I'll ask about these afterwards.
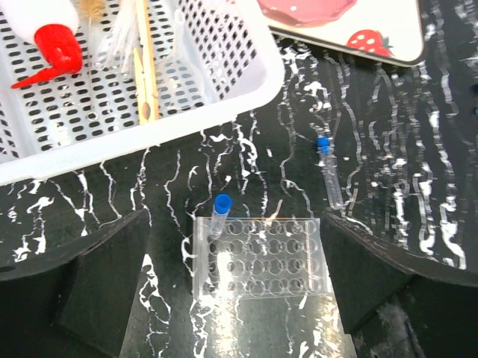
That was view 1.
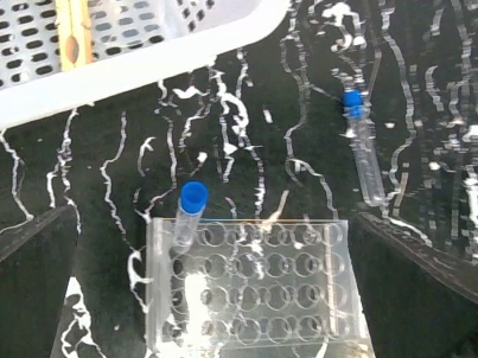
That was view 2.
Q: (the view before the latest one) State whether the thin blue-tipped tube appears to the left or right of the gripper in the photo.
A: right
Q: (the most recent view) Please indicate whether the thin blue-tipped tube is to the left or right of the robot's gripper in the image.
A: right
